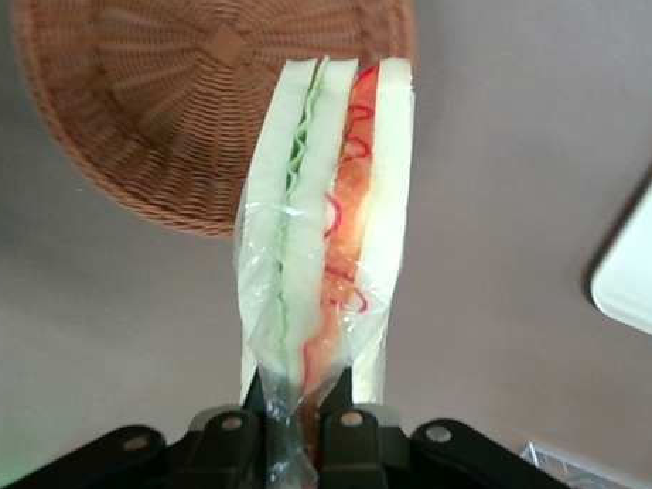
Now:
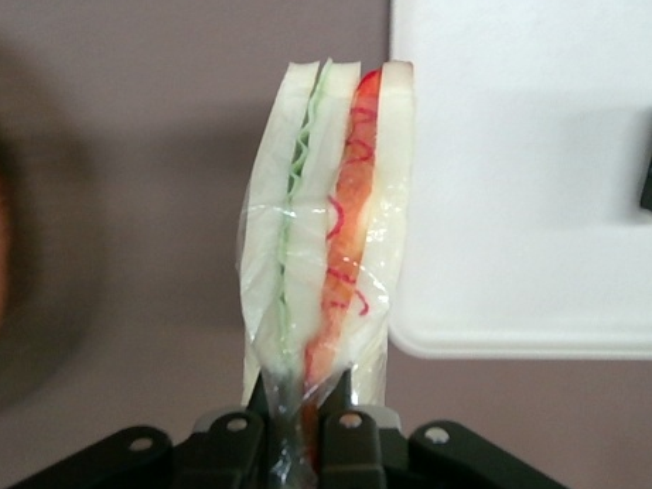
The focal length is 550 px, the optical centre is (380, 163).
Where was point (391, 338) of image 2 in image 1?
[586, 295]
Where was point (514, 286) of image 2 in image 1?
out of view
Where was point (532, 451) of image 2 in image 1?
[632, 405]
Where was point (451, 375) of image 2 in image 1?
[609, 334]
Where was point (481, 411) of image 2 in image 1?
[614, 366]
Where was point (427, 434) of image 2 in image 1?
on the gripper
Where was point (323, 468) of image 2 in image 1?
on the gripper
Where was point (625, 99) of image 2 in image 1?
out of view
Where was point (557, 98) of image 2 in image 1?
out of view
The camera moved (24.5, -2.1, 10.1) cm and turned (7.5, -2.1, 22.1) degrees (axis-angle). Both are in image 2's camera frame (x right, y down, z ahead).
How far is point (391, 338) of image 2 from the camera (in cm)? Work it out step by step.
Same point in image 1: (586, 295)
Lens distortion: small
With the camera's turn undone = (586, 295) rotated by (-7.5, 2.1, -22.1) degrees = (666, 278)
Parallax in x = 666 − 391 = 275 px
Pixels from centre = 666 − 380 = 286 px
Depth = (focal length × move right − pixels from centre × move ahead) / parallax = (550 × 24.5 − 286 × 10.1) / 275 = (13475 − 2888.6) / 275 = 10586.4 / 275 = 38.5 cm
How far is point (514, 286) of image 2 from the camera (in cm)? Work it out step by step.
Same point in image 1: out of view, so can't triangulate
Estimated depth ≈ 38.1 cm
